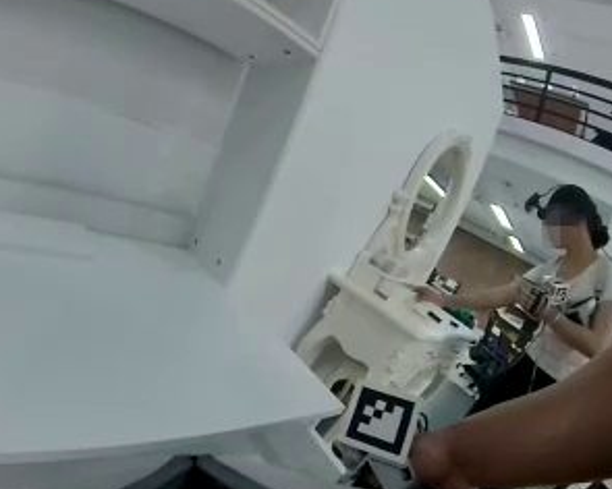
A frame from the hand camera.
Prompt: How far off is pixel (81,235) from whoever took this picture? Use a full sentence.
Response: The range from the camera to pixel (81,235) is 54.6 cm.

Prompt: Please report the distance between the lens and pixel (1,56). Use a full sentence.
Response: In this image, the depth of pixel (1,56) is roughly 38.9 cm.

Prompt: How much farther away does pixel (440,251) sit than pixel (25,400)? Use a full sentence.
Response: The difference in camera distance, pixel (440,251) minus pixel (25,400), is 189.2 cm.

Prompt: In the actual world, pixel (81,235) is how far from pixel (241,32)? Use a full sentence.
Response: The Euclidean distance from pixel (81,235) to pixel (241,32) measures 53.1 cm.

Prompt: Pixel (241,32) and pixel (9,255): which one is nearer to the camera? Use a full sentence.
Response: For pixel (241,32) versus pixel (9,255), closer to the camera is pixel (9,255).

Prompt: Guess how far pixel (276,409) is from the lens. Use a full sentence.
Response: From where the picture was taken, pixel (276,409) is about 35.7 cm away.

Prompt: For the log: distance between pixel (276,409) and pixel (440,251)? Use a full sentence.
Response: As the crow flies, pixel (276,409) to pixel (440,251) is 192.4 cm.

